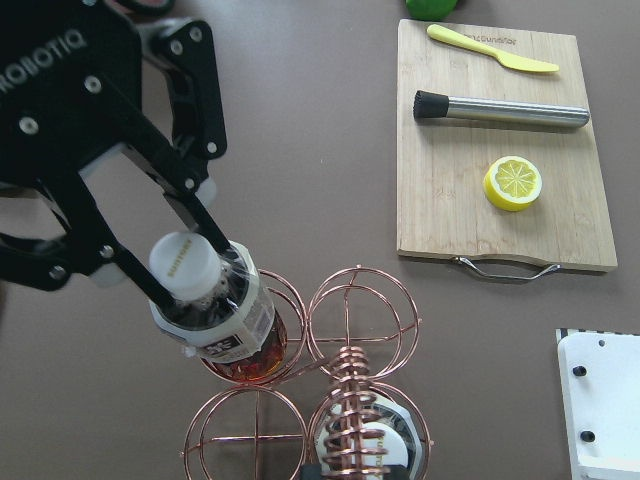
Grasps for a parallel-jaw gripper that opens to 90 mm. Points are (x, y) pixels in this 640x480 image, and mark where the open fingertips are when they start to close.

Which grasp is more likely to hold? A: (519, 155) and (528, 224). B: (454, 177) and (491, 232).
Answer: A

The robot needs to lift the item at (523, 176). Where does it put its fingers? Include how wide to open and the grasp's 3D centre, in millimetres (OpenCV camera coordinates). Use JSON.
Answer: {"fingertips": [[480, 165], [537, 210]], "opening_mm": 79, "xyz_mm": [212, -62, 525]}

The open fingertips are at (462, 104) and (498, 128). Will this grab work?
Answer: No

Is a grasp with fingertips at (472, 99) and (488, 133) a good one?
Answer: Yes

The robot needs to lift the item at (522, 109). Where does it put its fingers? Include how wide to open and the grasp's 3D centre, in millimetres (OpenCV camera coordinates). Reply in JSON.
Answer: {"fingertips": [[490, 135], [532, 101]], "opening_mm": 82, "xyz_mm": [231, -151, 562]}

